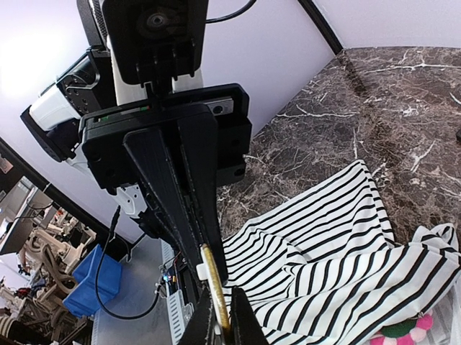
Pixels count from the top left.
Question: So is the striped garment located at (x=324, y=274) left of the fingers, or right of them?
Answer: right

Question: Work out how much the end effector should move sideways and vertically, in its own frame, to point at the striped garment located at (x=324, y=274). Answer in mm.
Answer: right: 114, then down: 125

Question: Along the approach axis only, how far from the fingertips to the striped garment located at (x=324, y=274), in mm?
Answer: 113

